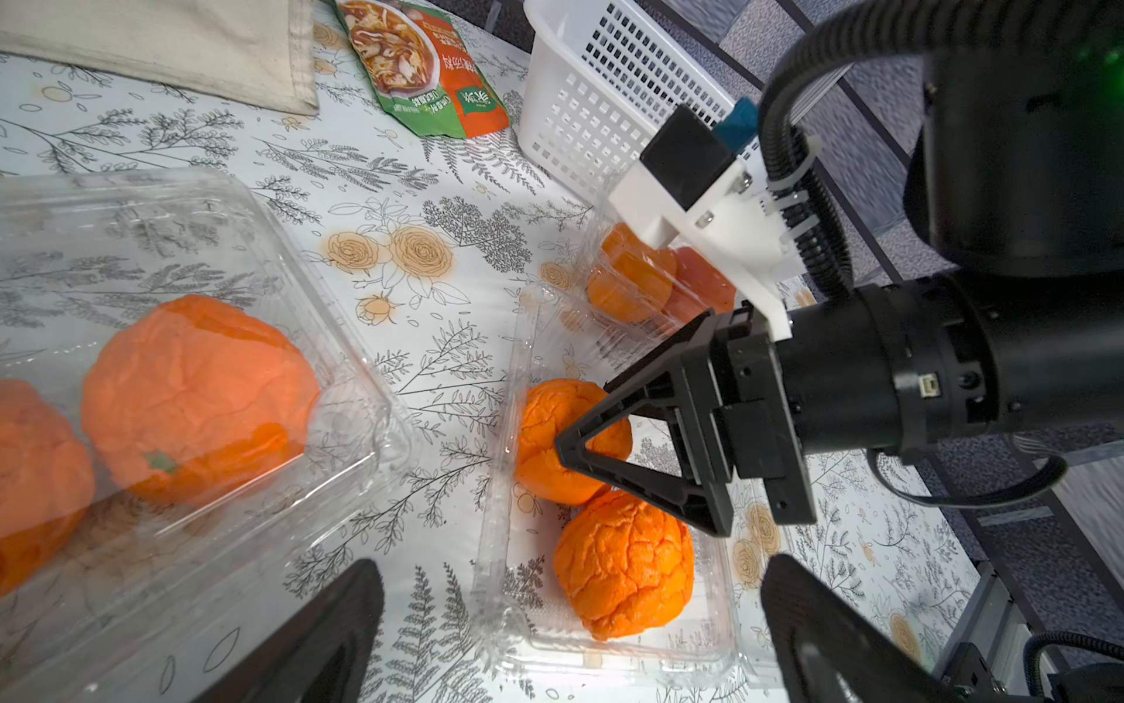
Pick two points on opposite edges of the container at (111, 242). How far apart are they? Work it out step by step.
True span ≈ 20.3 cm
Edges: (207, 169), (207, 625)
Apparent span = 625 - 169 = 456 px
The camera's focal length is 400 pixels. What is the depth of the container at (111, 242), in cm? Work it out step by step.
Depth = focal length · true span / apparent span = 400 · 20.3 / 456 = 17.8 cm
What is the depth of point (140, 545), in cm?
13.7
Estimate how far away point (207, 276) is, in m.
0.187
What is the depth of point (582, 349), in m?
0.301
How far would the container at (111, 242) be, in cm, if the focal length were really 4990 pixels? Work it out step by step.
Depth = focal length · true span / apparent span = 4990 · 20.3 / 456 = 222.1 cm
